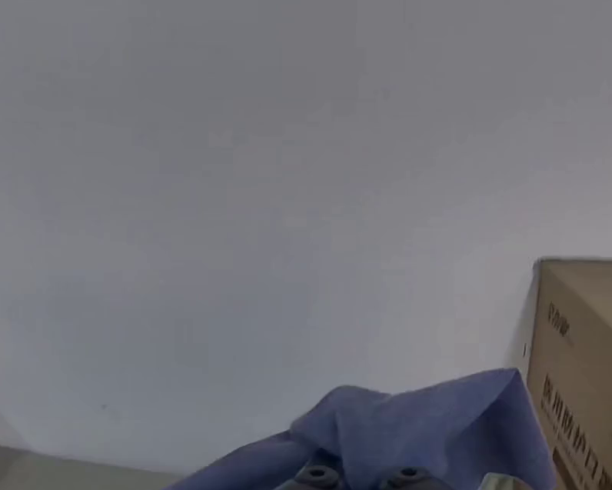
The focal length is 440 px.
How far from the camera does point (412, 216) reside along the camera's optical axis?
2.416 feet

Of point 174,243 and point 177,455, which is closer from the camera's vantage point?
point 174,243

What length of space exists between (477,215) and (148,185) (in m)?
0.596

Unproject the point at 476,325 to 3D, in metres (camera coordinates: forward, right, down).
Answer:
(0.770, 0.320, 0.150)

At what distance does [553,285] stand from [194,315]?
2.186 ft

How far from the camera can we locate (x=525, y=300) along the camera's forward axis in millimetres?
745

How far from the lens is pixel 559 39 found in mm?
617

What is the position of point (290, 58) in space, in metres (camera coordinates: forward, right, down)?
(0.695, -0.032, -0.314)

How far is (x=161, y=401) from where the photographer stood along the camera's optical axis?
2.930ft

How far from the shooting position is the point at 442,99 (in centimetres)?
67.9

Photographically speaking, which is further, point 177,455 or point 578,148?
point 177,455

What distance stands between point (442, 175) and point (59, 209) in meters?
0.746

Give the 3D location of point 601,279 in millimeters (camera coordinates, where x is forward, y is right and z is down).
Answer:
(623, 498, 54)

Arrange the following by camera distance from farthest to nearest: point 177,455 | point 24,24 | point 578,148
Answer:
1. point 177,455
2. point 24,24
3. point 578,148

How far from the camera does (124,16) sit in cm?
70.5

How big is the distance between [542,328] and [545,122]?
1.218ft

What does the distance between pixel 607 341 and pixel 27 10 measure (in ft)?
3.901

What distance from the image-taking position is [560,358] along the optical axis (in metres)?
0.619

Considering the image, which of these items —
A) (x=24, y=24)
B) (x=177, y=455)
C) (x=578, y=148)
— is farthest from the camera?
(x=177, y=455)

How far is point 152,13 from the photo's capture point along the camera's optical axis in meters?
0.699

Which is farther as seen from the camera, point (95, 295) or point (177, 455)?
point (177, 455)

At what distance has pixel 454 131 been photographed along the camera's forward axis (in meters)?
0.690

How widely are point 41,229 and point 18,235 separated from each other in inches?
3.00
